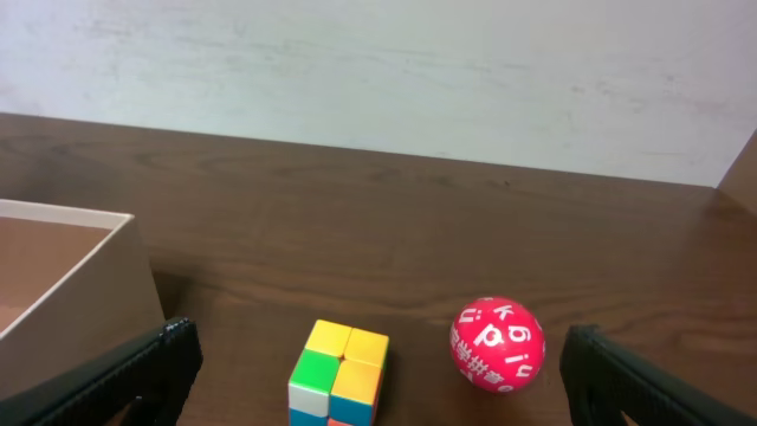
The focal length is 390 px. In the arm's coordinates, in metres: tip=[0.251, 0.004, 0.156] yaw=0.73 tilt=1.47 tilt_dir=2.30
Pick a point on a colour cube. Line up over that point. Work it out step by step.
Colour cube: at (335, 382)
Going straight down, the gripper lands: below the image
Offset right in the image ≈ -0.017 m
Offset up in the image ≈ 0.071 m
Image right, in the arm's axes = (cos(yaw), sin(yaw)) = (cos(0.73), sin(0.73)) = (0.745, 0.667)
Image up, in the arm's axes = (-sin(yaw), cos(yaw)) = (-0.667, 0.745)
Move = offset right × image right + offset up × image up = -0.017 × (0.745, 0.667) + 0.071 × (-0.667, 0.745) = (-0.060, 0.042) m
Goal = tip + move = (0.251, 0.004) + (-0.060, 0.042) = (0.191, 0.046) m
Distance to move = √((-0.060)² + 0.042²) = 0.073 m
Lined up before moving (within 0.02 m)? 0.073 ≥ 0.02, so no
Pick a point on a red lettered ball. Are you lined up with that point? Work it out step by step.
Red lettered ball: at (498, 344)
Going straight down, the gripper lands: below the image
Offset right in the image ≈ 0.081 m
Offset up in the image ≈ 0.102 m
Image right, in the arm's axes = (cos(yaw), sin(yaw)) = (cos(0.73), sin(0.73)) = (0.745, 0.667)
Image up, in the arm's axes = (-sin(yaw), cos(yaw)) = (-0.667, 0.745)
Move = offset right × image right + offset up × image up = 0.081 × (0.745, 0.667) + 0.102 × (-0.667, 0.745) = (-0.008, 0.130) m
Goal = tip + move = (0.251, 0.004) + (-0.008, 0.130) = (0.243, 0.134) m
Distance to move = √((-0.008)² + 0.130²) = 0.130 m
Lined up (within 0.02 m)? 0.130 ≥ 0.02, so no
